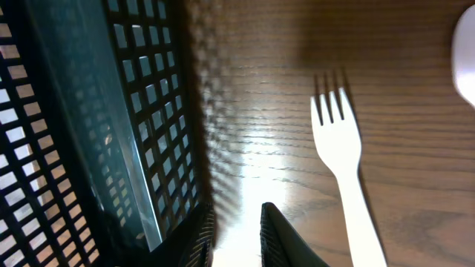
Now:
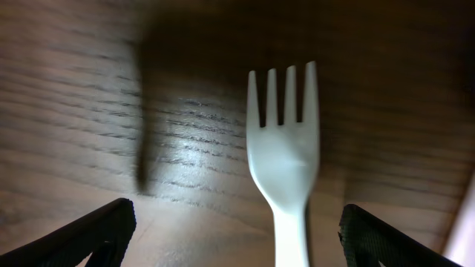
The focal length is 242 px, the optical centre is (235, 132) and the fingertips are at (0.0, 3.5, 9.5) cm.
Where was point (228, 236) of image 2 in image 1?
[311, 203]
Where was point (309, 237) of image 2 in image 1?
[368, 200]
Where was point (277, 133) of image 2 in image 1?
[332, 127]
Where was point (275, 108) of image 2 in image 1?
[327, 114]
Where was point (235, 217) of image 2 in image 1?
[313, 188]
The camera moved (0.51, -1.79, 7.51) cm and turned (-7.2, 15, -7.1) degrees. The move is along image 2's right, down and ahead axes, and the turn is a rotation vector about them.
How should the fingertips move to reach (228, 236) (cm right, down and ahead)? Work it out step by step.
Match in image 1: (311, 203)
Lens distortion: small
Corrected for the turn = (311, 203) rotated by (7.2, -15, 7.1) degrees = (237, 173)
Parallax in y = 173 - 236 = -63 px
Pixels from centre = 173 - 132 = 41 px
Depth = (focal length · move down - pixels from centre · move ahead) / parallax = (242 · (-1.79) - 41 · 7.51) / (-63) = (-433.18 - 307.91) / (-63) = -741.09 / (-63) = 11.8 cm
Right of the camera = (x - centre x) · depth / focal length = (228 - 235) · 11.8 / 242 = -0.3 cm
Down from the camera = (y - centre y) · depth / focal length = (236 - 132) · 11.8 / 242 = 5.1 cm
From the fingertips = (right, down, depth) - fingertips = (-0.3, 5.1, 11.8) - (0.0, 3.5, 9.5) = (-0.3, 1.6, 2.3) cm
Is that point where the fingertips would close? no
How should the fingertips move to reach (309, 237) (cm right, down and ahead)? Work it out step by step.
Match in image 1: (368, 200)
Lens distortion: small
Corrected for the turn = (368, 200) rotated by (7.2, -15, 7.1) degrees = (286, 174)
Parallax in y = 174 - 237 = -63 px
Pixels from centre = 174 - 132 = 42 px
Depth = (focal length · move down - pixels from centre · move ahead) / parallax = (242 · (-1.79) - 42 · 7.51) / (-63) = (-433.18 - 315.42) / (-63) = -748.6 / (-63) = 11.9 cm
Right of the camera = (x - centre x) · depth / focal length = (309 - 235) · 11.9 / 242 = 3.6 cm
Down from the camera = (y - centre y) · depth / focal length = (237 - 132) · 11.9 / 242 = 5.2 cm
From the fingertips = (right, down, depth) - fingertips = (3.6, 5.2, 11.9) - (0.0, 3.5, 9.5) = (3.6, 1.7, 2.4) cm
Is that point where the fingertips would close? no
